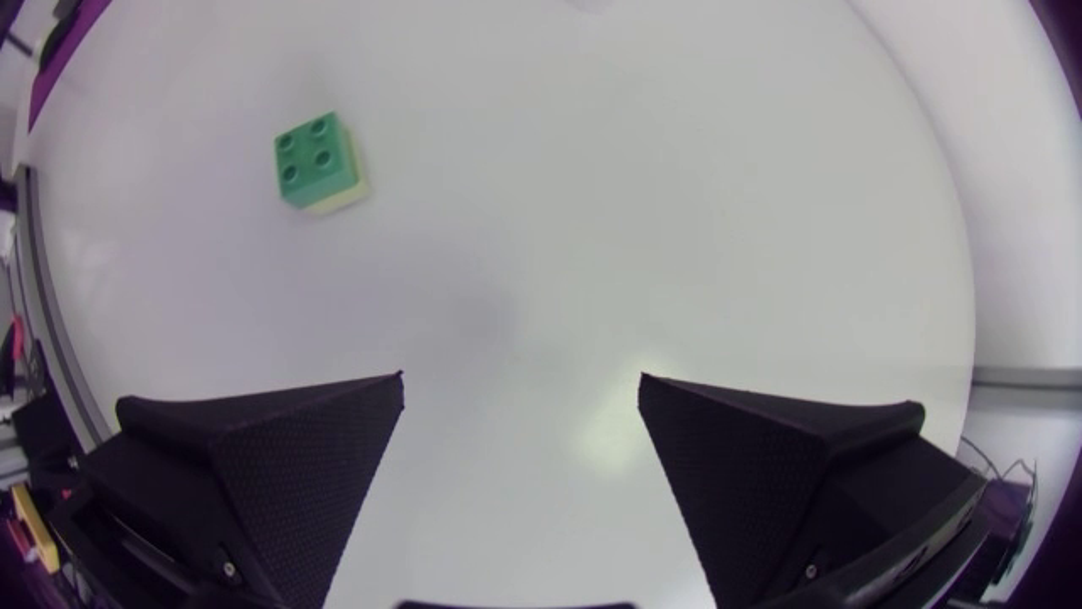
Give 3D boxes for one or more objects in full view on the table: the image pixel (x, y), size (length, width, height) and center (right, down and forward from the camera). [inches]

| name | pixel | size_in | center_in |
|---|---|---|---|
| green toy block | [318, 166] | [1.5, 1.4, 1.8] | [-3.8, -2.4, 6.0] |

